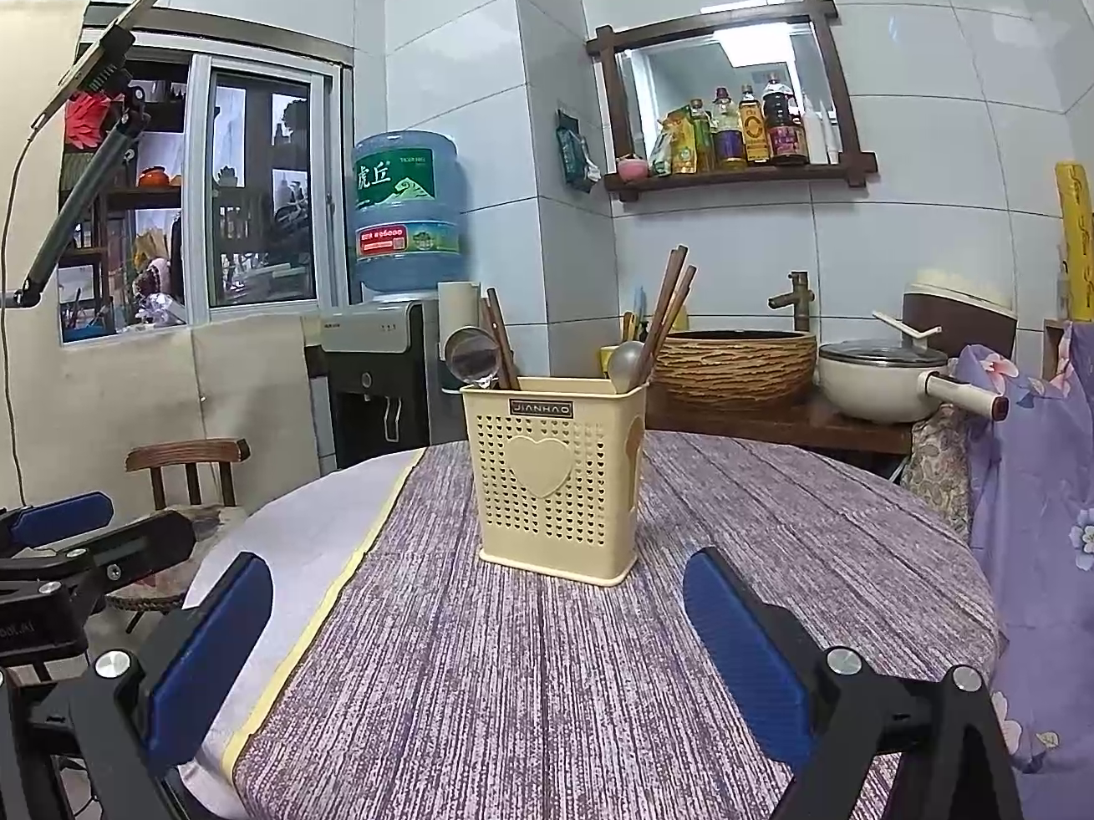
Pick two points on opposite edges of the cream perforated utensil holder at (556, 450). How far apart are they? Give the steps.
Actual size: about 13.4 cm
Opposite edges: (474, 476), (637, 484)
Apparent size = sqrt((637 - 474)^2 + (484 - 476)^2) = 163 px
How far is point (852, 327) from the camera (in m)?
1.029
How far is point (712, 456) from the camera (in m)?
0.668
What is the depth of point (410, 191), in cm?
107.1
